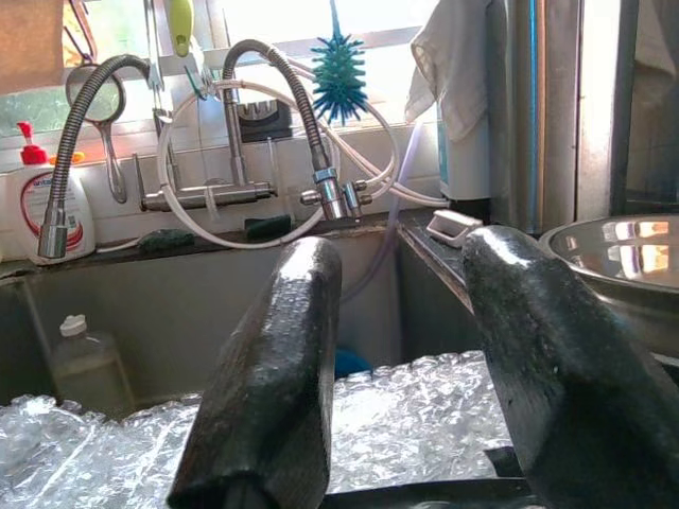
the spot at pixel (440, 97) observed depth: 47.1 centimetres
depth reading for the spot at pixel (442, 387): 16.3 centimetres
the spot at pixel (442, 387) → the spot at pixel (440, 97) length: 38.6 centimetres
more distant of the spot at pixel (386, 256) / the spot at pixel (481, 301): the spot at pixel (386, 256)
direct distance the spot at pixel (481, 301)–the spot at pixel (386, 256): 49.7 centimetres
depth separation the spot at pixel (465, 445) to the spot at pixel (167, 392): 47.9 centimetres
